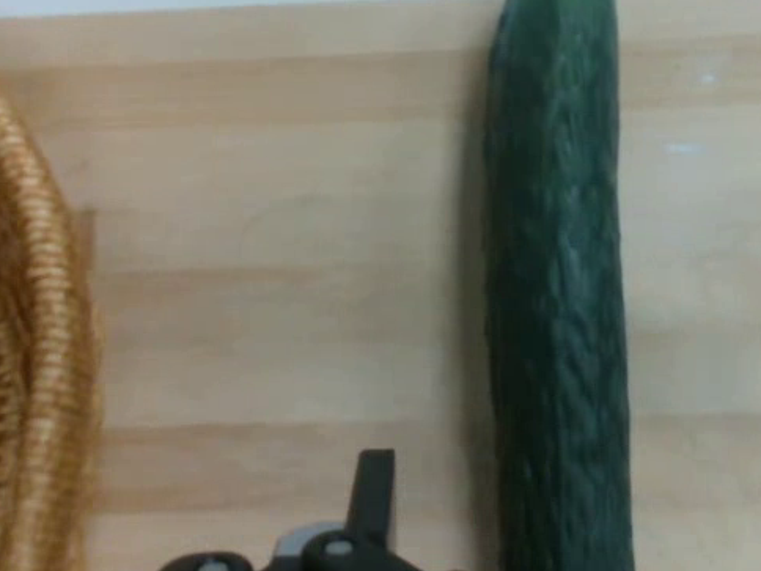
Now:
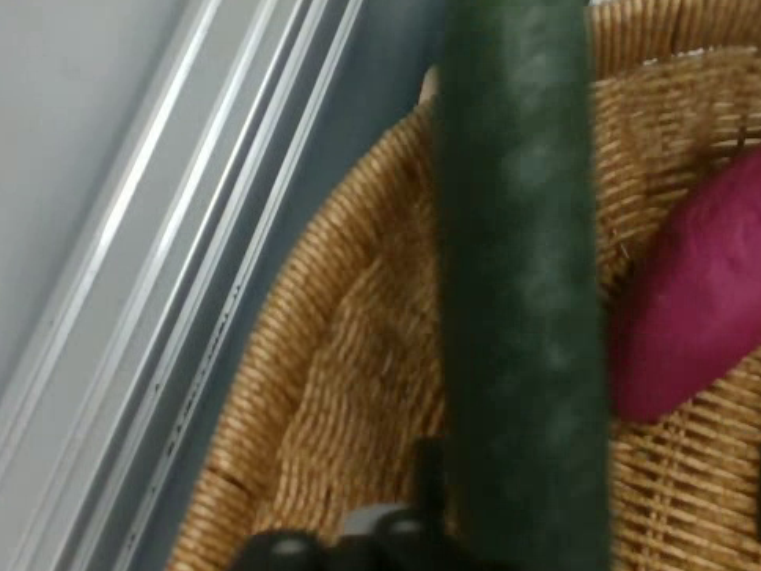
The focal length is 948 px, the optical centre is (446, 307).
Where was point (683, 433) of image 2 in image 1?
out of view
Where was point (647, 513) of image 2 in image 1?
out of view
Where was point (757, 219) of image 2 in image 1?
out of view
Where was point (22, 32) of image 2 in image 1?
out of view
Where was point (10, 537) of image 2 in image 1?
out of view
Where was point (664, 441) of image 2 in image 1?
out of view
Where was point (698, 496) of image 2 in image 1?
out of view
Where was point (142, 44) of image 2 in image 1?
out of view
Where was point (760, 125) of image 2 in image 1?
out of view
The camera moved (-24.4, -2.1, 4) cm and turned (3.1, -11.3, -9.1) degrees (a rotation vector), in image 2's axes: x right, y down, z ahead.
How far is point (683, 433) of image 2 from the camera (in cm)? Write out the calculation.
Match in image 1: out of view, so can't triangulate
Depth ≈ 27.6 cm
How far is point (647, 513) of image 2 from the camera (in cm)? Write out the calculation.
Match in image 1: out of view, so can't triangulate
Depth ≈ 27.1 cm
